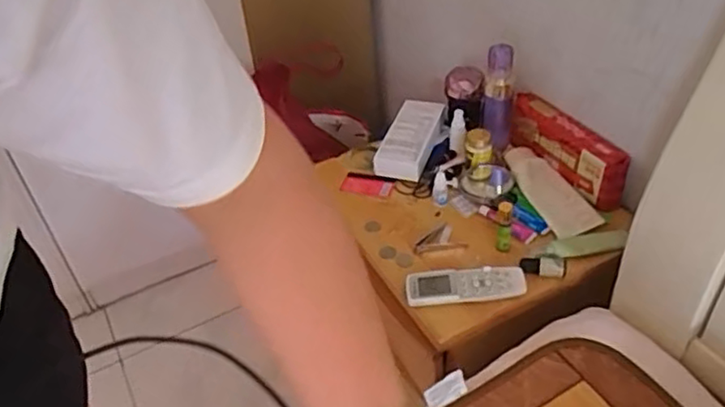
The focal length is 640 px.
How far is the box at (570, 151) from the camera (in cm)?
100.0
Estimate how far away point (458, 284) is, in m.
0.847
